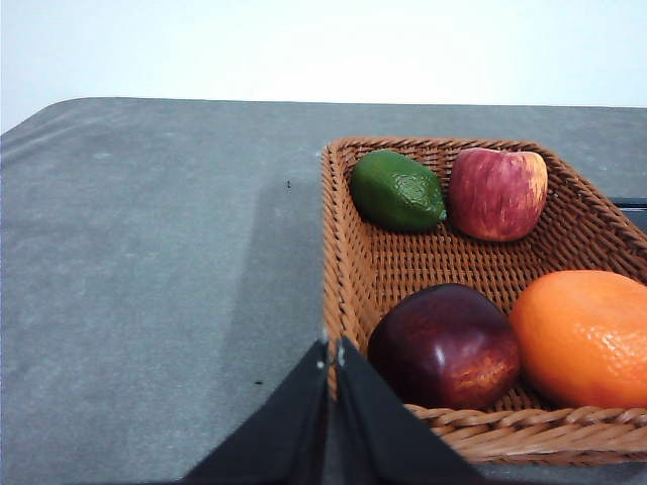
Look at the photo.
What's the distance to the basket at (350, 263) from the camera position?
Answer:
254 millimetres
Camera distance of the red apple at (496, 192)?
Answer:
325 millimetres
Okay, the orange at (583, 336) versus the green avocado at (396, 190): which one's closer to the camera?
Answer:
The orange
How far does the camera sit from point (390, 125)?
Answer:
630 millimetres
